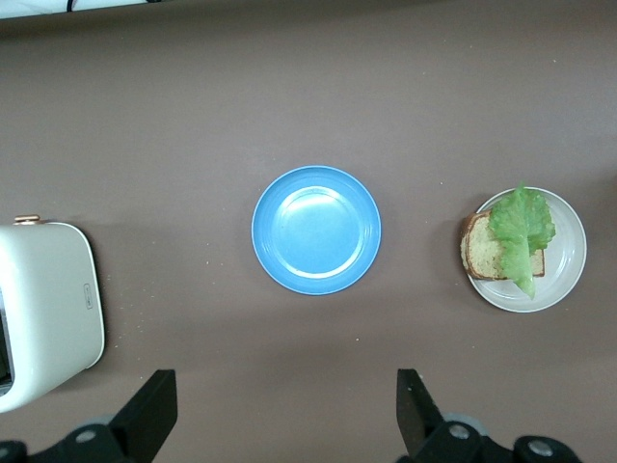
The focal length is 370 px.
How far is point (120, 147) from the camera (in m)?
0.59
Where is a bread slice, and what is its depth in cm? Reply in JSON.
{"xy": [480, 248], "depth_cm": 56.3}
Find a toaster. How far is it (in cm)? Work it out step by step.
Location: (52, 332)
Edge pixels: (52, 222), (52, 389)
Apparent size = 389 - 222 = 167 px
True size ≈ 22.9 cm
Depth = focal length * true size / apparent size = 370 * 22.9 / 167 = 50.7 cm
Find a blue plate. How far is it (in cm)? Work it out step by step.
Location: (315, 217)
Edge pixels: (252, 230), (380, 230)
Apparent size = 380 - 252 = 128 px
True size ≈ 19.8 cm
Depth = focal length * true size / apparent size = 370 * 19.8 / 128 = 57.2 cm
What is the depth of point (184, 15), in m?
0.58
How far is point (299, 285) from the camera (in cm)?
58.7
